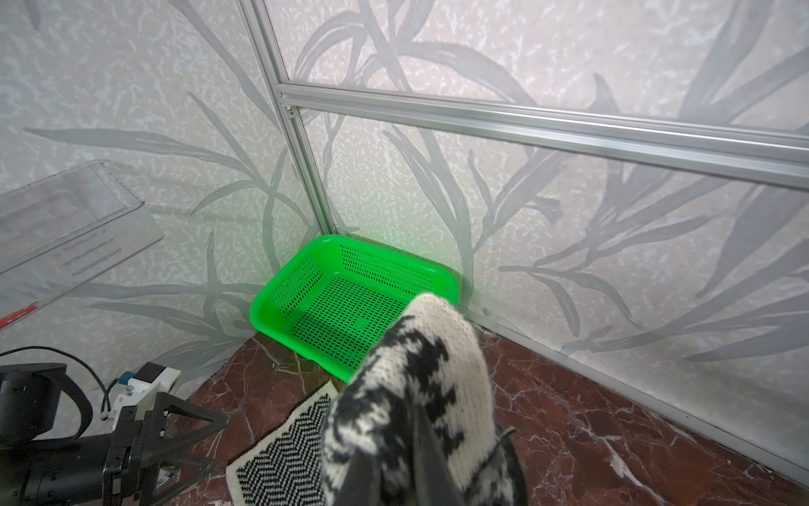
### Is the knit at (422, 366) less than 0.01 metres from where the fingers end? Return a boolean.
false

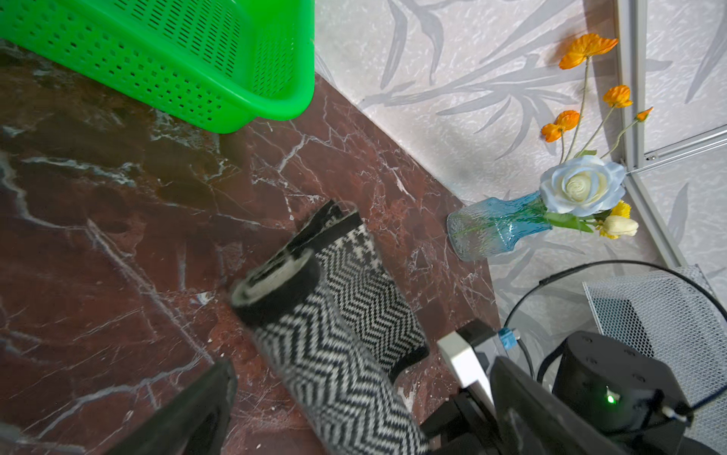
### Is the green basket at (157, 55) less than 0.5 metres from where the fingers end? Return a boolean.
true

